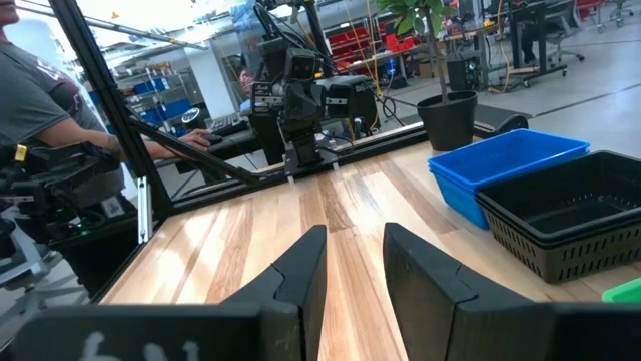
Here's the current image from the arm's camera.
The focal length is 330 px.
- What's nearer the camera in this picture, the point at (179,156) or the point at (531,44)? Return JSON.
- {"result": "point at (179,156)"}
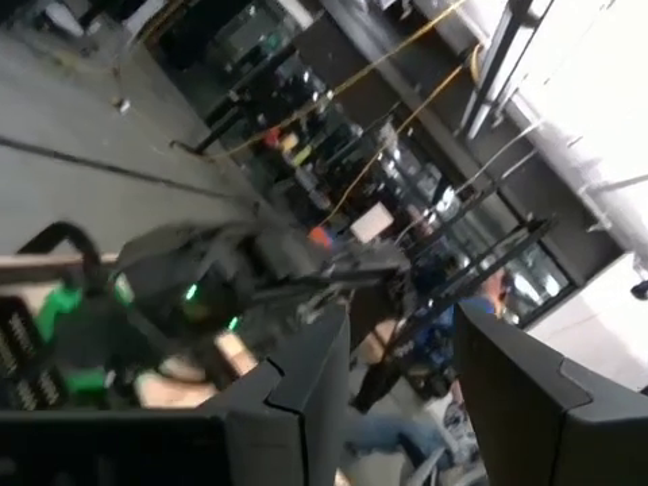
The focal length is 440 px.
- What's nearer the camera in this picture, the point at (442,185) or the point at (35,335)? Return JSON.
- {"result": "point at (35,335)"}
